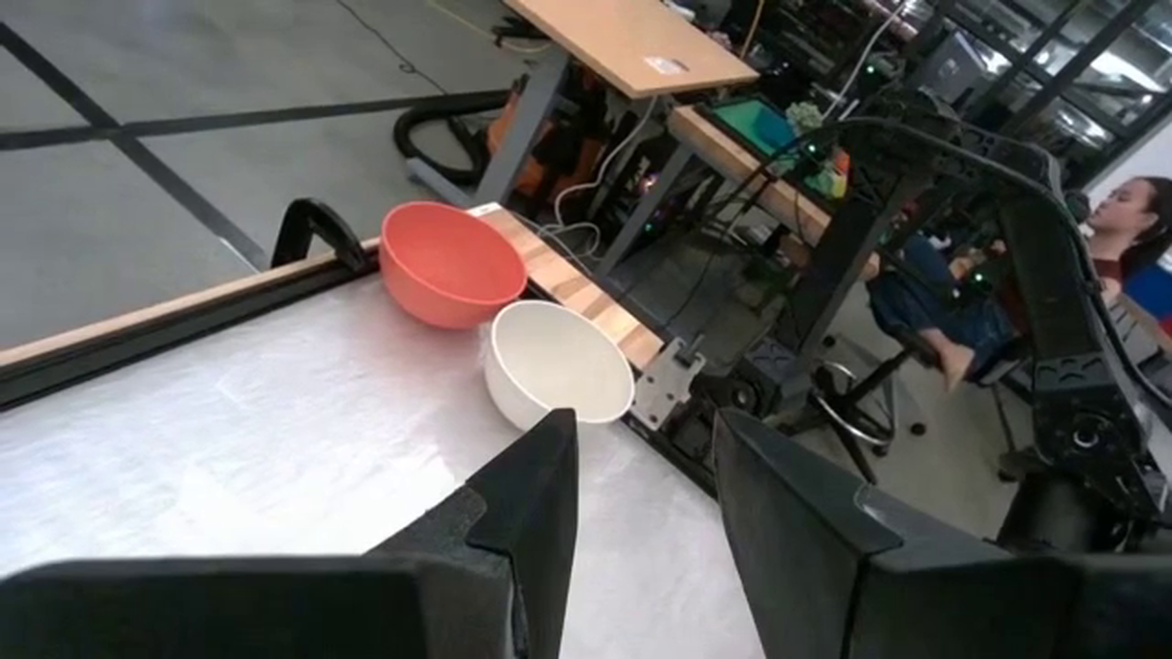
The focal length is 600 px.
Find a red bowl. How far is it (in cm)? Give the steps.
Position in the image: (453, 266)
Opposite edges: (381, 235), (512, 300)
Span in pixels = √((512 − 381)² + (300 − 235)²) = 146 px
Actual span ≈ 14.0 cm
Distance from the camera = focal length × actual span / span in pixels = 600 × 14.0 / 146 = 57.5 cm
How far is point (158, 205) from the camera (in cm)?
160.8
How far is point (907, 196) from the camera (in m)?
0.473
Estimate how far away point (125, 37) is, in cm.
205.6
